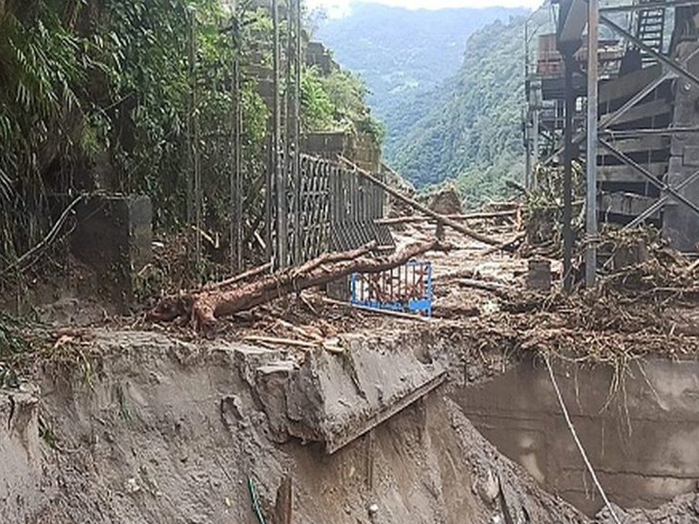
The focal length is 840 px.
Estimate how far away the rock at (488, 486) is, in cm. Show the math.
Edges: (477, 476), (498, 498)
True span ≈ 29.9 cm
Span in the image = √((498 − 477)² + (498 − 476)²) = 30 px
Depth = focal length × true span / span in the image = 840 × 29.9 / 30 = 837.2 cm
